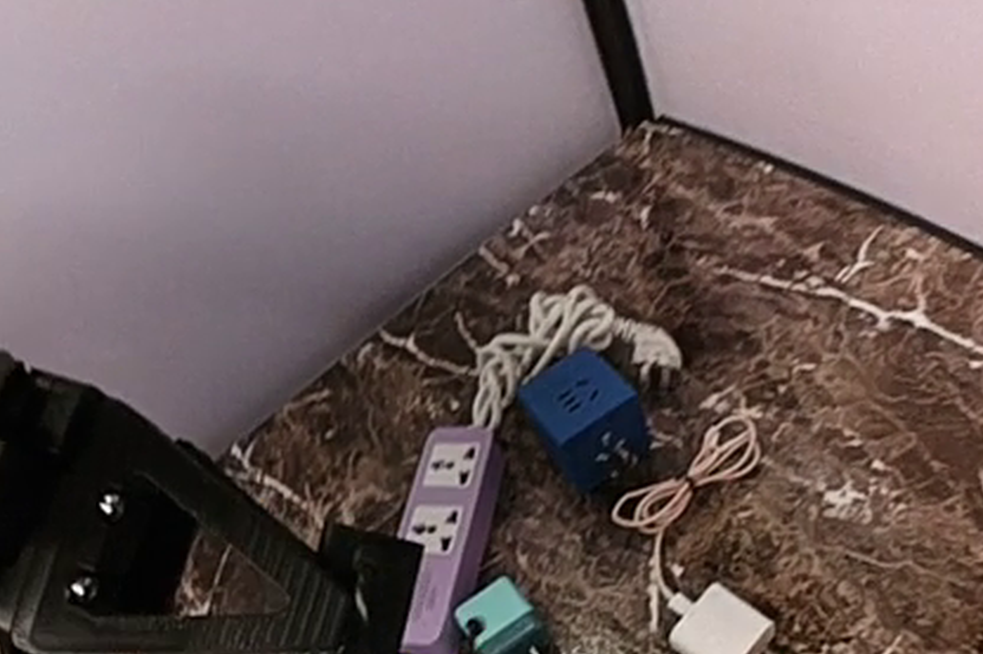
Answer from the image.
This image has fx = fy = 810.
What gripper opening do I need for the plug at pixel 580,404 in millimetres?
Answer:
62
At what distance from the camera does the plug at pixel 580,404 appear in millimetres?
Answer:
491
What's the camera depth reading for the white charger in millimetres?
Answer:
402
